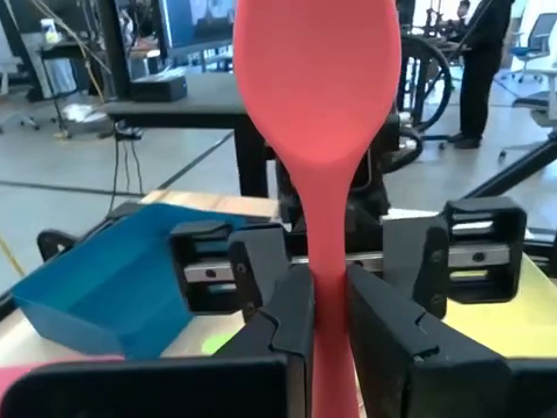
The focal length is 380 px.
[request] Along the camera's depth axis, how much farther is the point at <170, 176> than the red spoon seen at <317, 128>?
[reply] 3.10 metres more distance.
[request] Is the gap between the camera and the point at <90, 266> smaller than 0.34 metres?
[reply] No.
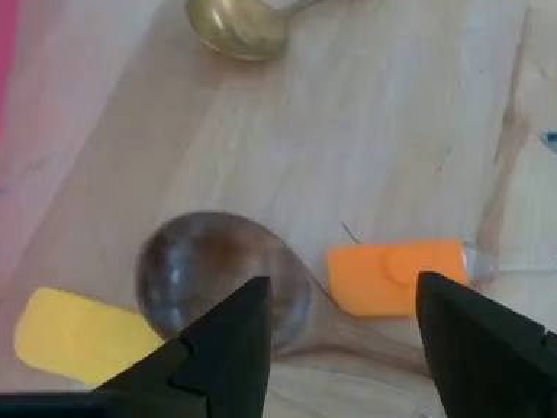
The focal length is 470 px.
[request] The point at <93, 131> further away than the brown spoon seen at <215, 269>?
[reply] Yes.
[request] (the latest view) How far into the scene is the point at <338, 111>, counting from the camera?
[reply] I'd estimate 0.24 metres.
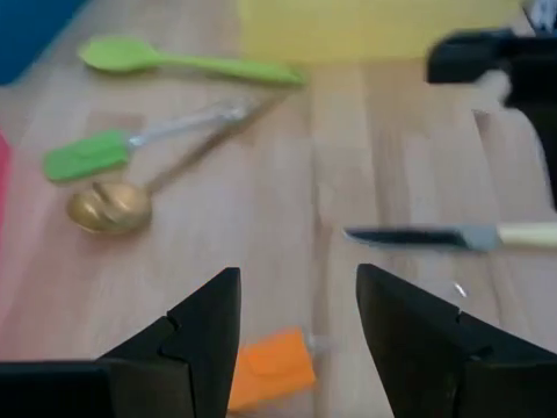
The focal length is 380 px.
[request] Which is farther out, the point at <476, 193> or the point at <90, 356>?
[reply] The point at <476, 193> is farther.
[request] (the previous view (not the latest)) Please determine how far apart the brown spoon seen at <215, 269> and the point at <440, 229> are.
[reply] About 0.11 metres.
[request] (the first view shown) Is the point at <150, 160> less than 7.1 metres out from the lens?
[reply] Yes.
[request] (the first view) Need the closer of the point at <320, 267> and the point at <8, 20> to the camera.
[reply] The point at <320, 267> sits closer.
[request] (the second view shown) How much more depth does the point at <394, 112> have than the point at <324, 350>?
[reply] Something like 0.04 metres.
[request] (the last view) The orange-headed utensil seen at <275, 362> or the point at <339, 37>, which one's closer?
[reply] I'd say the orange-headed utensil seen at <275, 362>.
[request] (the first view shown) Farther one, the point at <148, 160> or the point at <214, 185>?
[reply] The point at <148, 160> is farther.
